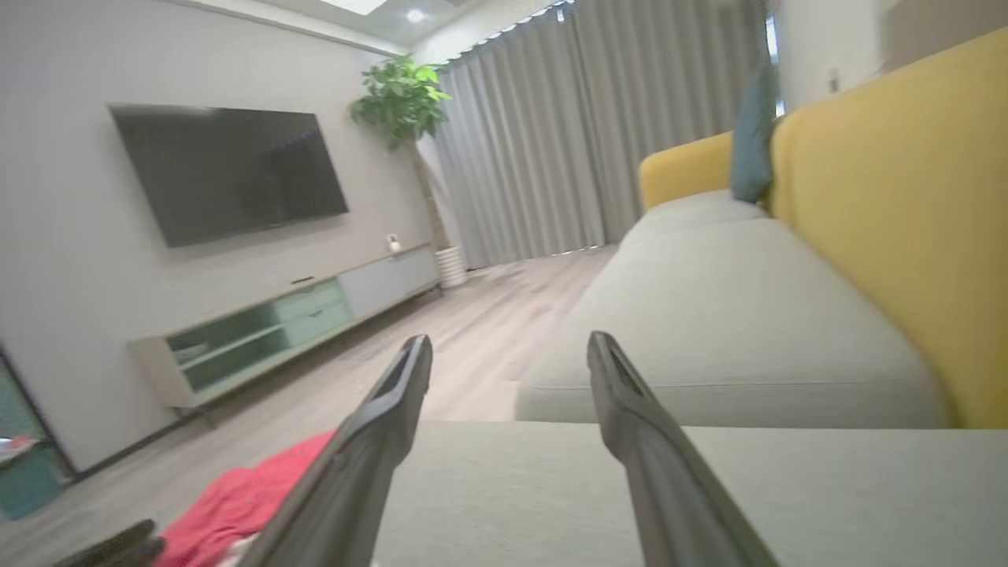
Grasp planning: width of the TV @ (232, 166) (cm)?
It measures about 73.8 cm.

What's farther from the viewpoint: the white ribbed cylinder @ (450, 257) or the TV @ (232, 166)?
The white ribbed cylinder, by depth.

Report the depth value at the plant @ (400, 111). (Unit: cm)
About 330.5 cm.

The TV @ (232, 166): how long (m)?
Estimated 1.196 m.

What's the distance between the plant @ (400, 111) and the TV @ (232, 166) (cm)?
Best guess: 153.6 cm.

